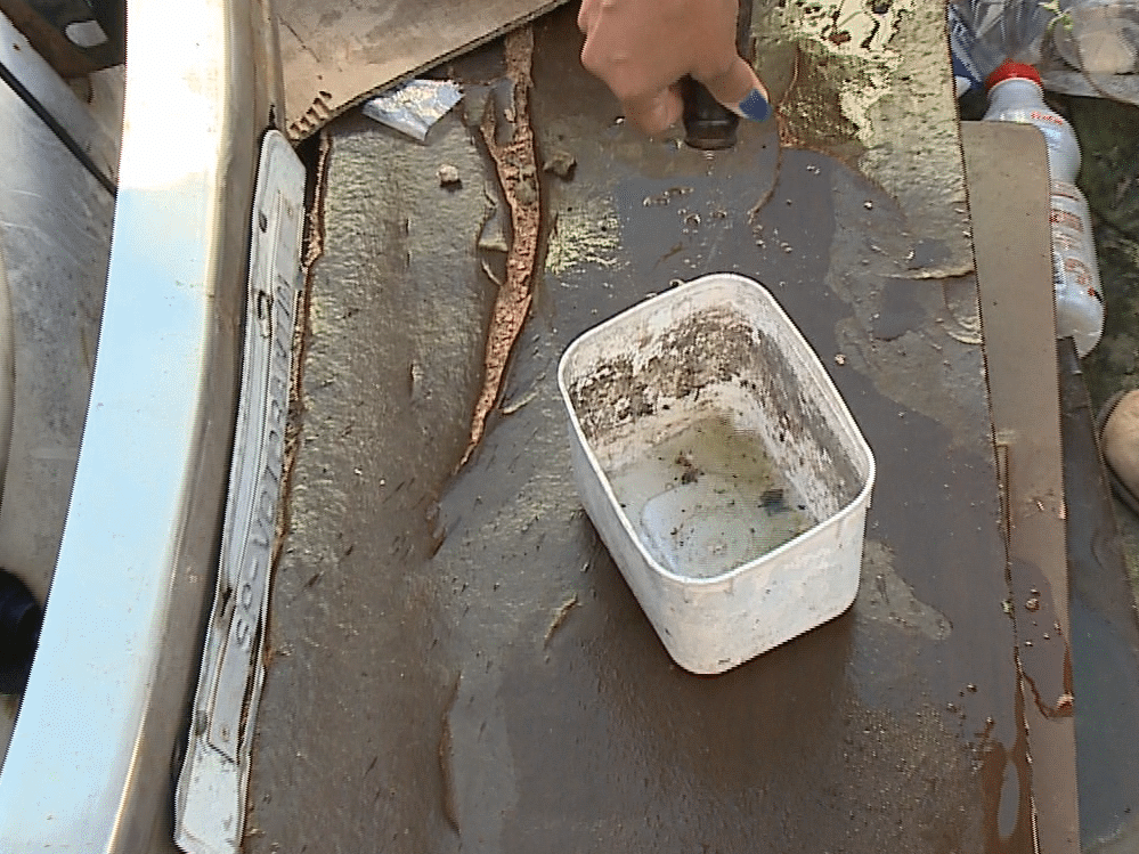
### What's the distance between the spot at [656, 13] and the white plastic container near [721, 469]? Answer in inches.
My estimate is 9.6 inches.

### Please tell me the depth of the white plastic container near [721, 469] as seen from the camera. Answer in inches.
Maybe 29.6 inches.

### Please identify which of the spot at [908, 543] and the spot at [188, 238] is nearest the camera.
I'd say the spot at [188, 238].

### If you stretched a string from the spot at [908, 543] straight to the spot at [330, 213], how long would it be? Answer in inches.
14.4 inches

